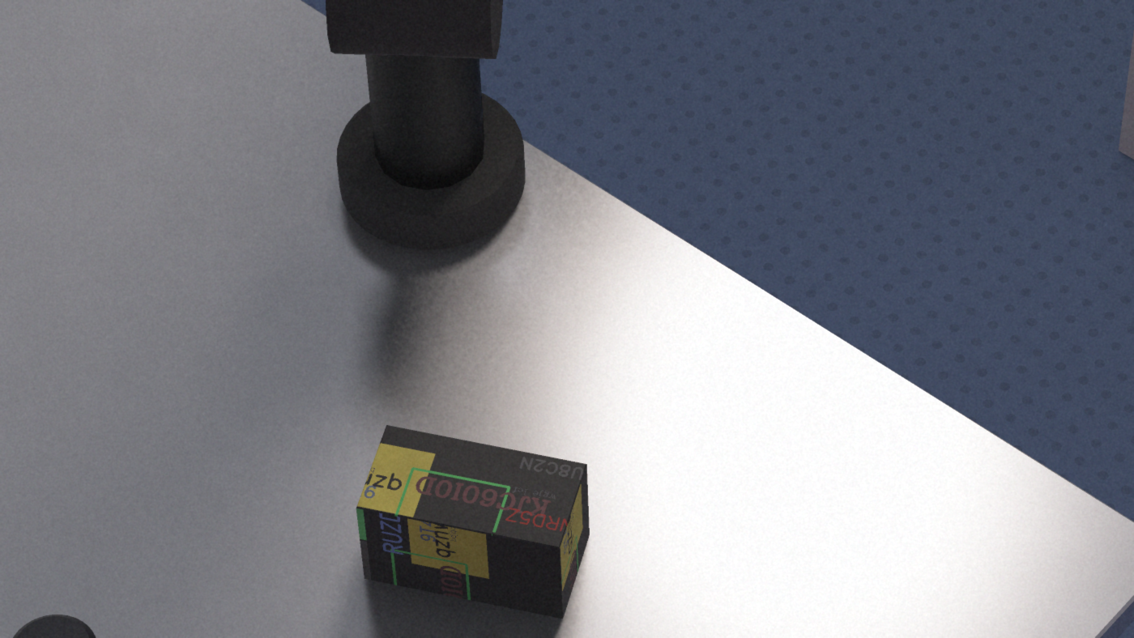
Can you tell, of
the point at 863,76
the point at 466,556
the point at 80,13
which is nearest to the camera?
the point at 466,556

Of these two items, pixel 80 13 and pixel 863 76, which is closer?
pixel 80 13

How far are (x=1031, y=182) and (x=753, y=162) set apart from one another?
0.277 m

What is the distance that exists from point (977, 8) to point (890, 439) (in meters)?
1.560

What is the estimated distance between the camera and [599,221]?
2625 mm

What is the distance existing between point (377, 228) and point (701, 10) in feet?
4.739

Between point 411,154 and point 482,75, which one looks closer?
point 411,154

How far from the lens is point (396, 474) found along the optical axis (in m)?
2.398

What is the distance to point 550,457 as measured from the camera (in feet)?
7.888

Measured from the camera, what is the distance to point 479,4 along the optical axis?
2449 mm

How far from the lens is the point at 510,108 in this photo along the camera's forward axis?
12.875 feet

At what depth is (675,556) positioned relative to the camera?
2.448 m

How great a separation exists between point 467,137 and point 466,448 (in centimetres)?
26.3

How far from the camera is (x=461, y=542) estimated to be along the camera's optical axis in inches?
93.80

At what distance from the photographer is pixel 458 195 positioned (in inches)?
102.23

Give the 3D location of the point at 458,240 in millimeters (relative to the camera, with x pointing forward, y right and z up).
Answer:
(2605, -74, 53)

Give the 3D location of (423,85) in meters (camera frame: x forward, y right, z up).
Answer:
(2.520, -0.094, 0.153)

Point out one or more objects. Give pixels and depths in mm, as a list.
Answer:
- box (474, 521): 2375 mm
